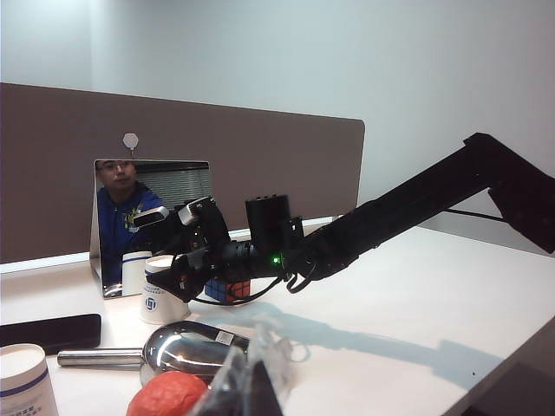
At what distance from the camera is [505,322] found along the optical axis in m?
0.653

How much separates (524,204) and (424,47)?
1195mm

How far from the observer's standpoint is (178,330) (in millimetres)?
469

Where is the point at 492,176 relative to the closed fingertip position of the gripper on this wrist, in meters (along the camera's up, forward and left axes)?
(0.070, 0.285, -0.208)

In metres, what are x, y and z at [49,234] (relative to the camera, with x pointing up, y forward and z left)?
(-0.048, 0.757, 0.449)

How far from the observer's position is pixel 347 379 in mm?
475

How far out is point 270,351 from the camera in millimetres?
510

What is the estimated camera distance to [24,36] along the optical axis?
3.438 meters

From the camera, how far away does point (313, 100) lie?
1.830 metres

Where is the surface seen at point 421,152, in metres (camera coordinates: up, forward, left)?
(0.205, 1.414, -0.490)

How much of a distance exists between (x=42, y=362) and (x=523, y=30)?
4.472 feet

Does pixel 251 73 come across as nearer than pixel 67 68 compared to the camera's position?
Yes

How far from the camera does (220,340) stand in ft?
1.523

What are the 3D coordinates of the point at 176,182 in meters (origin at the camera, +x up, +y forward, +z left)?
(0.049, 0.721, 0.199)

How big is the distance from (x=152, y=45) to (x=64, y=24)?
1063 millimetres

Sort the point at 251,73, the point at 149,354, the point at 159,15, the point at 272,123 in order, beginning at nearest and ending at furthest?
1. the point at 149,354
2. the point at 272,123
3. the point at 251,73
4. the point at 159,15

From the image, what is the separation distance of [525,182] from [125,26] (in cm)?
409.8

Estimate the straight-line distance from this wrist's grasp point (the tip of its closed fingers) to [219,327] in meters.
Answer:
0.511

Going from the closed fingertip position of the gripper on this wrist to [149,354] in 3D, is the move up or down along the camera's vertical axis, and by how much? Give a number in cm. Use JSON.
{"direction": "down", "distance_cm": 12.4}

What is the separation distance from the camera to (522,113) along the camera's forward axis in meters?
1.156

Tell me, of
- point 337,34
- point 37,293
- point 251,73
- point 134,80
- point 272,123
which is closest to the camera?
point 37,293

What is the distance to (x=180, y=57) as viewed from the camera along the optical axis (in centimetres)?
290.0

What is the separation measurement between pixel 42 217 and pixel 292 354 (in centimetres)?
54.4

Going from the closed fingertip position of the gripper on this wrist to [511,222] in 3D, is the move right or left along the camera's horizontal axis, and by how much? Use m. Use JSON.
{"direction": "right", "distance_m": 0.223}

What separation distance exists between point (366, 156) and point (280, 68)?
0.737 m

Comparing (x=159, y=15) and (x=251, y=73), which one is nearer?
(x=251, y=73)

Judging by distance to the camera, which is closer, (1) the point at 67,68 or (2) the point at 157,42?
(2) the point at 157,42
